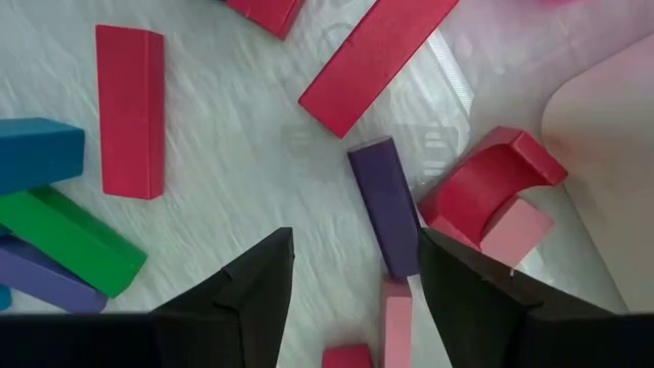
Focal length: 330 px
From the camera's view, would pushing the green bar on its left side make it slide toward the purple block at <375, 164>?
Yes.
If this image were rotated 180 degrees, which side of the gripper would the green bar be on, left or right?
Right.
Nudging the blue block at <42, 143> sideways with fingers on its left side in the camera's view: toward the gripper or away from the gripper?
Toward the gripper.
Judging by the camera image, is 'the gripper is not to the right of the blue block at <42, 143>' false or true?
False.
